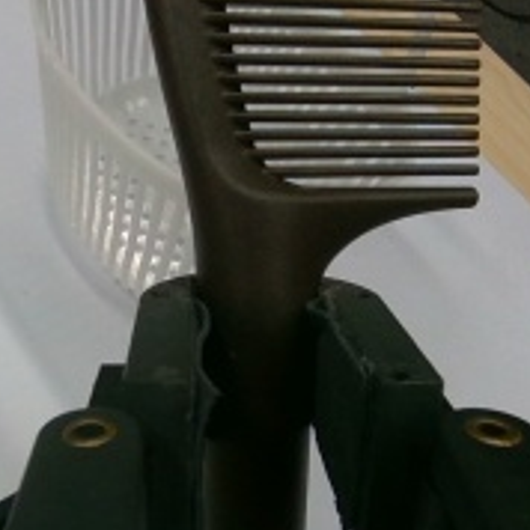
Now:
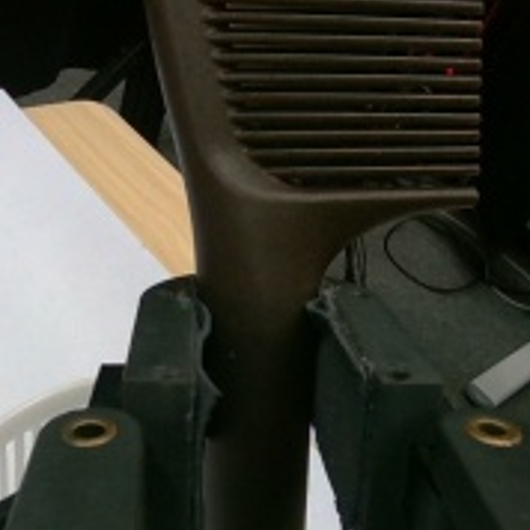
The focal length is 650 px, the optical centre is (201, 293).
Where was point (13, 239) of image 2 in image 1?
out of view
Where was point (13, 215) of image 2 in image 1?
out of view
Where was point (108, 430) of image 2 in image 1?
on the gripper
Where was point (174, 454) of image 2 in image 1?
on the gripper
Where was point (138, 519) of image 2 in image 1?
on the gripper
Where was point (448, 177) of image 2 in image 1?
moved
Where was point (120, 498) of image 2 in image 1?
on the gripper
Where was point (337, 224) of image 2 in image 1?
on the gripper
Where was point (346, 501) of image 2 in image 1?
on the gripper
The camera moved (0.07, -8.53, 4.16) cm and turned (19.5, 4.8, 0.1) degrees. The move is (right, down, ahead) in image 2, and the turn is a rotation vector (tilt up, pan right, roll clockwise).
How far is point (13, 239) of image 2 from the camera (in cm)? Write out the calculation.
Same point in image 1: out of view, so can't triangulate
Depth by eye: about 39.6 cm
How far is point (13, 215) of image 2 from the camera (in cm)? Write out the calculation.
Same point in image 1: out of view, so can't triangulate
Depth by eye: about 41.2 cm
